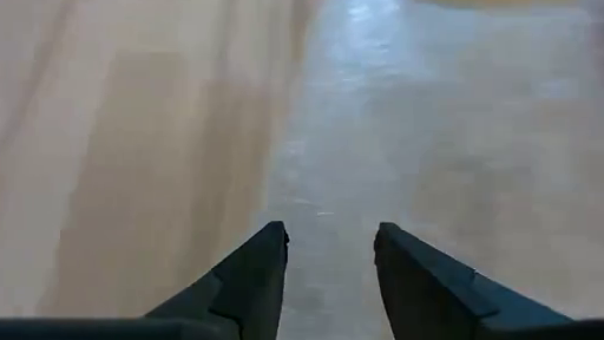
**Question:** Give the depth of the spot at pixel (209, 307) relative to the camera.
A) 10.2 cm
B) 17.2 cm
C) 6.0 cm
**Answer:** C

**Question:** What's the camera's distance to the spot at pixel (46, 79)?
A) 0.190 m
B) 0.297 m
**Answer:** A

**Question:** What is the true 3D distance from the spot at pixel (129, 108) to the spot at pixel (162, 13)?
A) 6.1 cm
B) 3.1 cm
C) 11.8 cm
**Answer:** A

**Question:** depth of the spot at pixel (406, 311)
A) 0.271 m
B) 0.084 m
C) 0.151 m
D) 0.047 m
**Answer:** B

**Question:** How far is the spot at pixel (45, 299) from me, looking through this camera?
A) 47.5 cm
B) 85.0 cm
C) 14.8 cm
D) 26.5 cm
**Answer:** C

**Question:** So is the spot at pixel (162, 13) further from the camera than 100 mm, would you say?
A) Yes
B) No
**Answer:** A

